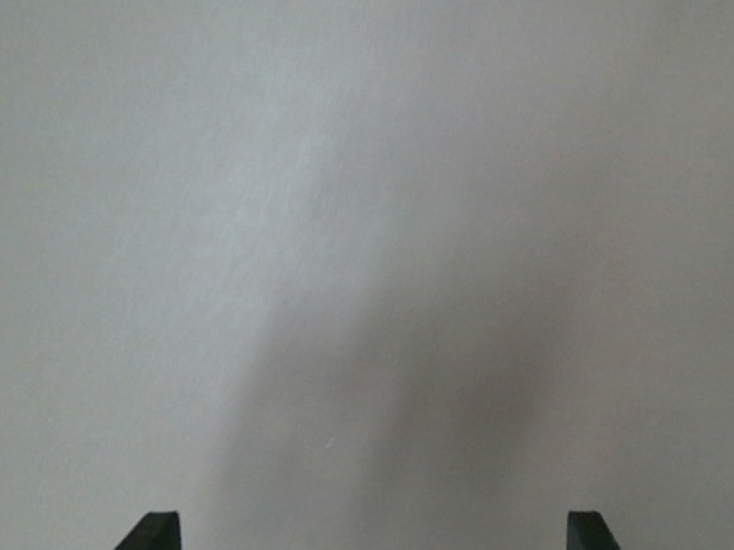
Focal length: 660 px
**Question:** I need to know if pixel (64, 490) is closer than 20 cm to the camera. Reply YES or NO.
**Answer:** NO.

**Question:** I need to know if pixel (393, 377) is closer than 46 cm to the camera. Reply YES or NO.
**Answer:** YES.

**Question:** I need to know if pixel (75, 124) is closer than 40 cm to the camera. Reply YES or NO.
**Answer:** YES.

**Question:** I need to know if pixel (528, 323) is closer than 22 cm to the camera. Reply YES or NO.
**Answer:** NO.

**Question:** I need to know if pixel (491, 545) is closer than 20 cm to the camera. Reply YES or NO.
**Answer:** NO.

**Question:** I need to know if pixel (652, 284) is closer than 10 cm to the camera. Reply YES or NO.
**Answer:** NO.

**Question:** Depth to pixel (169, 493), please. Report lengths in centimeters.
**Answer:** Around 29.4 cm.

